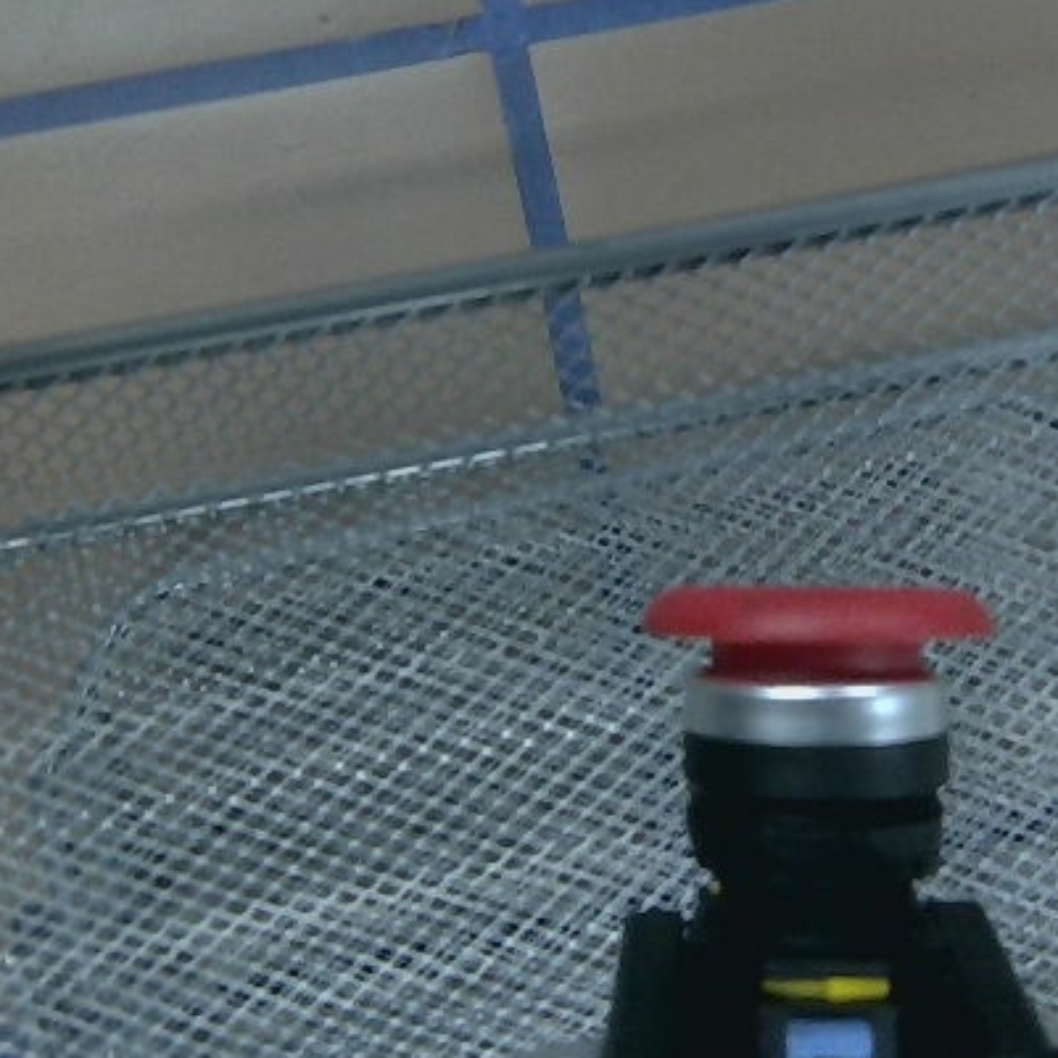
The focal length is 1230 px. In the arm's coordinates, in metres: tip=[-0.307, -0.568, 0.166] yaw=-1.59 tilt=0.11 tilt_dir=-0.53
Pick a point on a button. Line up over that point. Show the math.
Button: pixel (819, 703)
Going straight down, the gripper lands at: (802, 982)
Error right in the image ≈ 0.000 m
Error up in the image ≈ 0.040 m
Image right, in the arm's axes = (cos(yaw), sin(yaw)) = (cos(-1.59), sin(-1.59)) = (-0.019, -1.000)
Image up, in the arm's axes = (-sin(yaw), cos(yaw)) = (1.000, -0.019)
Move = error right × image right + error up × image up = 0.000 × (-0.019, -1.000) + 0.040 × (1.000, -0.019) = (0.040, -0.001) m
Goal = tip + move = (-0.307, -0.568) + (0.040, -0.001) = (-0.267, -0.569) m
Distance to move = √(0.040² + (-0.001)²) = 0.040 m
Lined up before moving (within 0.02 m)? 0.040 ≥ 0.02, so no
